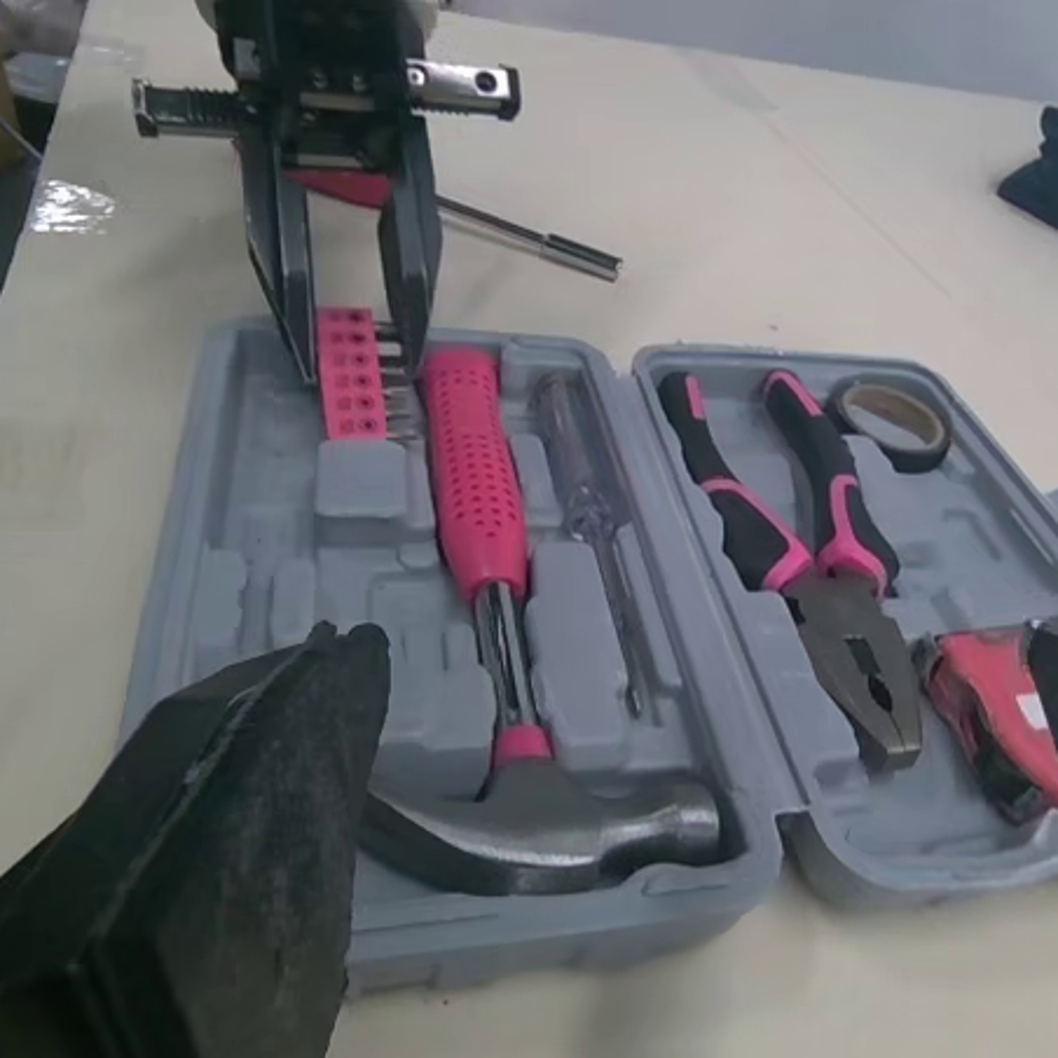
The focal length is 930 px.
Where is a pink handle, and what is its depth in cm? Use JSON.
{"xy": [478, 504], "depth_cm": 23.3}
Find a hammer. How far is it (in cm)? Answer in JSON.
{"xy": [537, 834], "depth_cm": 17.2}
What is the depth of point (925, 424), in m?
0.322
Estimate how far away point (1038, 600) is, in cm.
26.4
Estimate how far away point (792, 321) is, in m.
0.392
